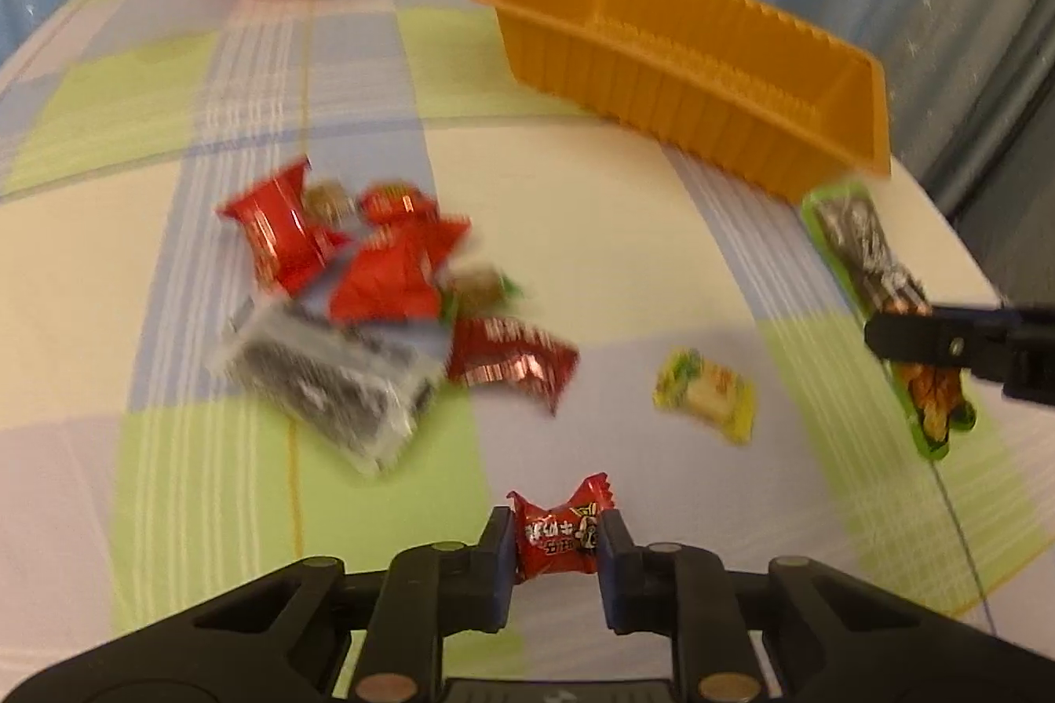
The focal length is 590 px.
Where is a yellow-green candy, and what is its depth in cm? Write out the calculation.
Pixel: (706, 392)
Opposite edges: (659, 370), (755, 416)
Size in the image = √((755 − 659)² + (416 − 370)²) = 106 px
Real size ≈ 4.7 cm
Distance = focal length × real size / size in the image = 590 × 4.7 / 106 = 26.2 cm
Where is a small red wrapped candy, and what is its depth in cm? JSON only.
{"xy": [562, 539], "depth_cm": 14.9}
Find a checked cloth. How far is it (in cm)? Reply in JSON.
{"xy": [142, 470], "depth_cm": 18.7}
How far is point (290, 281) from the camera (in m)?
0.233
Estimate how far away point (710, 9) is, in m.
0.408
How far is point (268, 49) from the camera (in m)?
0.349
